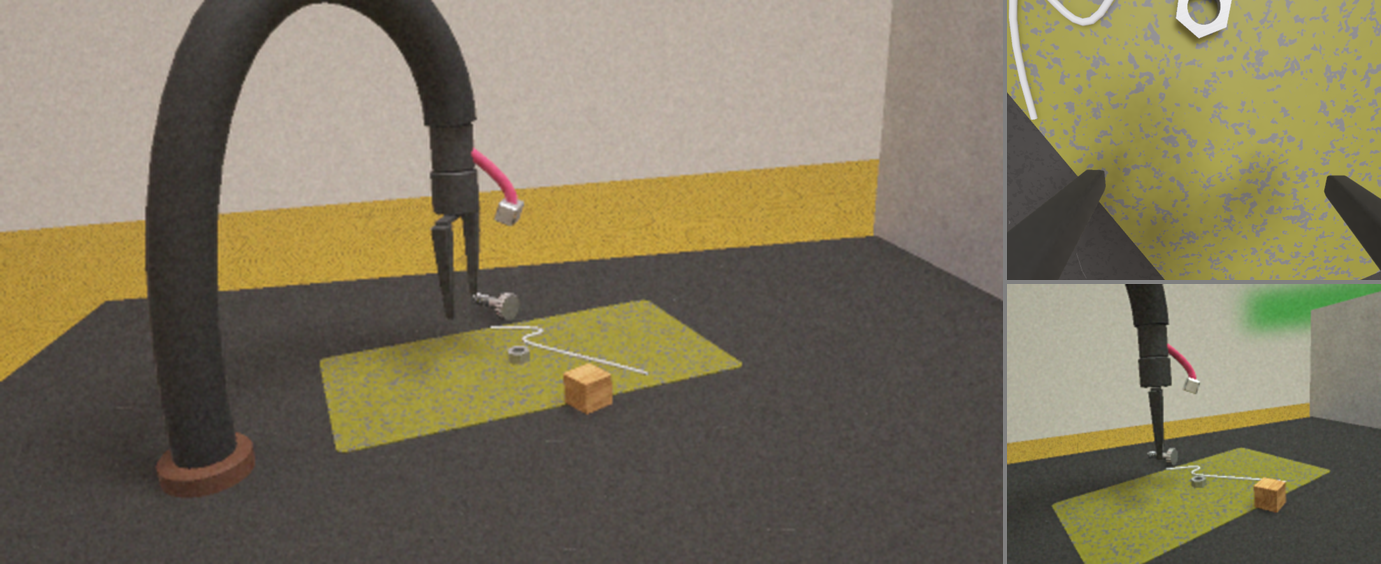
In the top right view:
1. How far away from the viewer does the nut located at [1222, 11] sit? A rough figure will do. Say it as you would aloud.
fifteen centimetres
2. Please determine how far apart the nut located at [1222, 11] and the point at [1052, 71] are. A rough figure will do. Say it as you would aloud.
ten centimetres
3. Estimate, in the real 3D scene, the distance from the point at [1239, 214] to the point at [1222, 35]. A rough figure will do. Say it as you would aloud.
twelve centimetres
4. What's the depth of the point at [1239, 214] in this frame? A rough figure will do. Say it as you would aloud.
twenty-one centimetres
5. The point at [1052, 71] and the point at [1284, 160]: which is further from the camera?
the point at [1284, 160]
